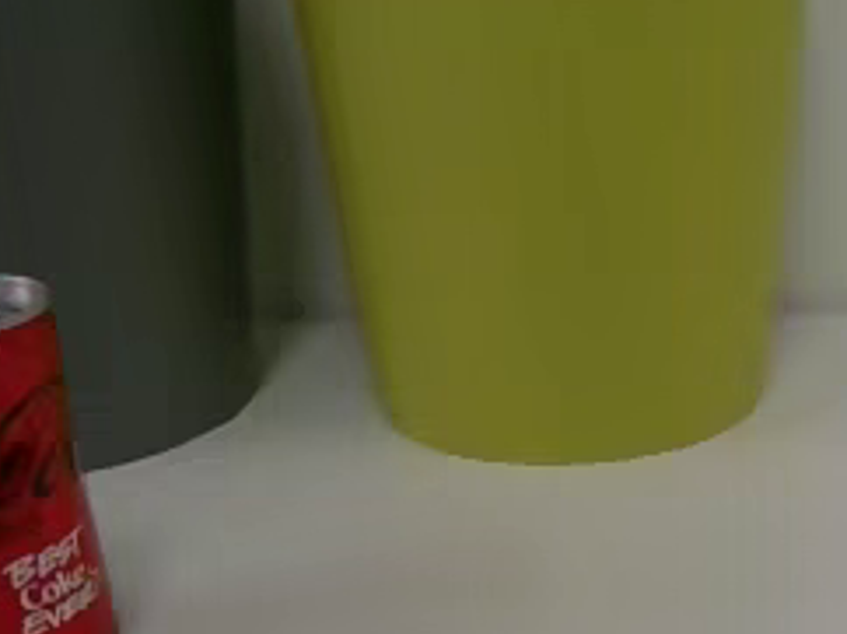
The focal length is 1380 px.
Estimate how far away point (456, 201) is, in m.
0.458
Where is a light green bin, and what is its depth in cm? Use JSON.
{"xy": [554, 71], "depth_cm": 43.0}
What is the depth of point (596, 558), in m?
0.432
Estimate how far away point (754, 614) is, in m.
0.397
